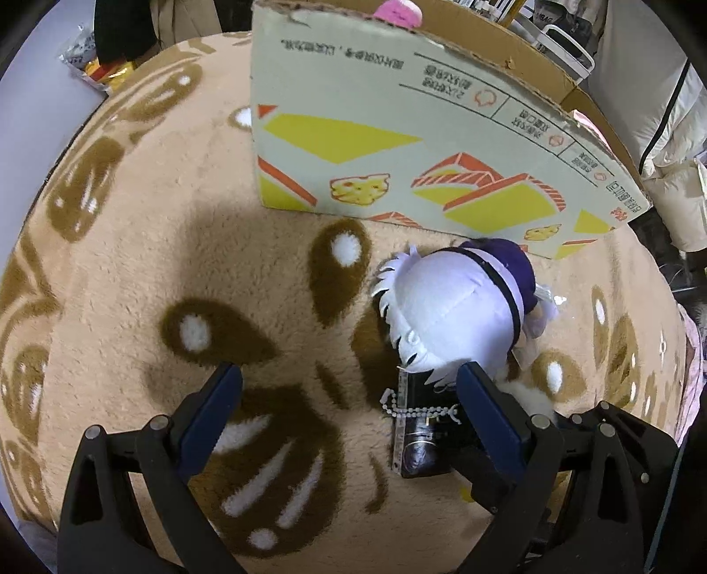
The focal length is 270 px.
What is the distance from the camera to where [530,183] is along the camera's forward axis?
0.104 m

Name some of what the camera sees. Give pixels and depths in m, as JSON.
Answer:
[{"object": "matt cardboard box", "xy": [397, 131], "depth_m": 0.087}, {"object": "smooth felt-like plush doll", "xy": [451, 309], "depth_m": 0.107}, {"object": "shaggy pile rug", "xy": [131, 264], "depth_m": 0.120}]

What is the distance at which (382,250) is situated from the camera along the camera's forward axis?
0.153 meters

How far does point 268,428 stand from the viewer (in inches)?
4.68

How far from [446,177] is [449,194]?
0.013m

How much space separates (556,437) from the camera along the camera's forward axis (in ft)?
0.179

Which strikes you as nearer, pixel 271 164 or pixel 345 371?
pixel 271 164

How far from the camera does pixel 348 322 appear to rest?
140mm

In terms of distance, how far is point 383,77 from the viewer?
0.210ft

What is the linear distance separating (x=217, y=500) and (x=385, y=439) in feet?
0.334

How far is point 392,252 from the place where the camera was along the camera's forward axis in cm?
15.4

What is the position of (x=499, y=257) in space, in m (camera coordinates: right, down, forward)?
(0.081, -0.016, 0.130)

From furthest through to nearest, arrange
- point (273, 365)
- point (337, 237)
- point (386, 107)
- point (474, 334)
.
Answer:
point (337, 237), point (273, 365), point (474, 334), point (386, 107)

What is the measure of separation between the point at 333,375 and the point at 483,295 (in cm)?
8.1

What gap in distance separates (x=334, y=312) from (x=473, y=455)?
0.098 metres

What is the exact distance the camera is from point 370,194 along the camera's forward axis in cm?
12.8

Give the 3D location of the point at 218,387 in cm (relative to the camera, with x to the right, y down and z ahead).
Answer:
(-4.8, 3.6, 8.7)
